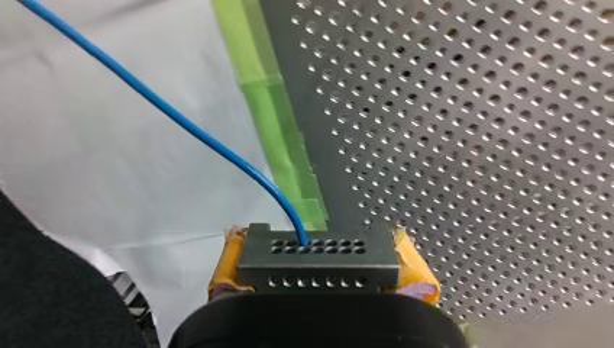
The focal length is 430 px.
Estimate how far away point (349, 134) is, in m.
0.390
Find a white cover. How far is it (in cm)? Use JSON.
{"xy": [109, 167], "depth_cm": 48.7}
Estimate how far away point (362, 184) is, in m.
0.413
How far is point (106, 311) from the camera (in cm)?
58.2
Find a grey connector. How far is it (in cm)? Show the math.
Location: (319, 270)
Endpoints: (239, 258), (397, 258)
Apparent size = 397 - 239 = 158 px
Actual size ≈ 4.1 cm
Depth = focal length × actual size / apparent size = 430 × 4.1 / 158 = 11.2 cm
